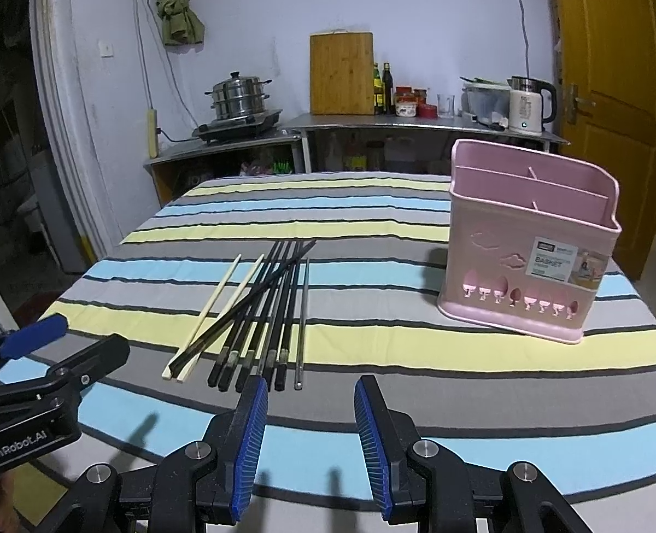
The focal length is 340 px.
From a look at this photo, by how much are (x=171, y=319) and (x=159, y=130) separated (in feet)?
4.647

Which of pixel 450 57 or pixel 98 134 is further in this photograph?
pixel 450 57

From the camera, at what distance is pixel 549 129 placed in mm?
1204

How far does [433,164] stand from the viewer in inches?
61.84

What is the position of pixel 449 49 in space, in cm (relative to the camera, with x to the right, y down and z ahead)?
(61.4, -109.3, 134.5)

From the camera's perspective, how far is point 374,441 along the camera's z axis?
81mm

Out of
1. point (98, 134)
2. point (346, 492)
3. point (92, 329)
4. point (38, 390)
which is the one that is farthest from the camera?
point (98, 134)

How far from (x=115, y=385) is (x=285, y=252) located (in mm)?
246

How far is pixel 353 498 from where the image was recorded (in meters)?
0.156

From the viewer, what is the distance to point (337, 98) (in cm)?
152.0

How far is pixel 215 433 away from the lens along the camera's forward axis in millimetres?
83

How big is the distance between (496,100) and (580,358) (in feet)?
4.688

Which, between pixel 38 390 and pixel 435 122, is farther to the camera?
pixel 435 122

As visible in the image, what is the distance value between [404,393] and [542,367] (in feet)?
0.390

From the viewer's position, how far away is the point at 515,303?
25.4 cm

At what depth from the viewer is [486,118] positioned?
1.313m

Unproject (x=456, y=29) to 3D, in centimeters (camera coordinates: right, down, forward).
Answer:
(65.0, -119.4, 127.7)

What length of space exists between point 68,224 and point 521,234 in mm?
2062

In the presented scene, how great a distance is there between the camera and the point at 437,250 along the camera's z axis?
38.3cm

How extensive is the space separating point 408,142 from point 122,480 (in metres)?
1.675

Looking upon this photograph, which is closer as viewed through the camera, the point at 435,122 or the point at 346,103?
the point at 435,122

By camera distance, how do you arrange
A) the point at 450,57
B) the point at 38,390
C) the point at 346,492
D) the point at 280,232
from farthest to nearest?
the point at 450,57 > the point at 280,232 > the point at 346,492 > the point at 38,390

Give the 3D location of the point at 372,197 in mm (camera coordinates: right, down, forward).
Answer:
(73, -114, 542)
